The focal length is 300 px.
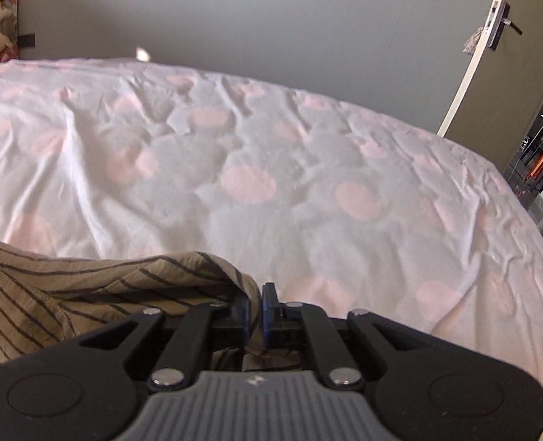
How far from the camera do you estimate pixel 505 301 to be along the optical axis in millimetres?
319

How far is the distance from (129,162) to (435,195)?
48.5 cm

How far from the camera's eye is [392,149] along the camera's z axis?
560 mm

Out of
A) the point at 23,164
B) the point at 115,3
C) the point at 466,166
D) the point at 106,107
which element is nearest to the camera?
the point at 23,164

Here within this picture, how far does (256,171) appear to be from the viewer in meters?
0.393

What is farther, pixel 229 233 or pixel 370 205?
pixel 370 205

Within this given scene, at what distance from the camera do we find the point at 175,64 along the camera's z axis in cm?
128.3

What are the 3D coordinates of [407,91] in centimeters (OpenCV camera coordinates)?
(66.0, -61.3, 124.1)

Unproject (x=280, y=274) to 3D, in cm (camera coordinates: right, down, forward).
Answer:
(0.9, 5.0, 28.1)

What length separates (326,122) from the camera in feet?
1.881

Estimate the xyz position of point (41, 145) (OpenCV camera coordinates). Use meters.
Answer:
(-0.318, -0.104, 0.318)

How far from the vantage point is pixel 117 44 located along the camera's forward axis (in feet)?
3.921

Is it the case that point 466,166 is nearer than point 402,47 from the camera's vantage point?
Yes

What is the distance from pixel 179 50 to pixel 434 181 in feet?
4.206

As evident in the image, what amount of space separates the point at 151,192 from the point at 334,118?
42.8cm

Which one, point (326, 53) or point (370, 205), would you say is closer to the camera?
point (370, 205)

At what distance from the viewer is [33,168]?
0.945 ft

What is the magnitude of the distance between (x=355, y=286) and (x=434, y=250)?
0.503 feet

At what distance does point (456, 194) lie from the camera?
1.625 feet

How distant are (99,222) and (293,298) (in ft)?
0.668

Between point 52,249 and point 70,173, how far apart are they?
11.5 centimetres

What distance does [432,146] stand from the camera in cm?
64.9

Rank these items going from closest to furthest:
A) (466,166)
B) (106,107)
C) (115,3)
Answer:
(106,107) → (466,166) → (115,3)
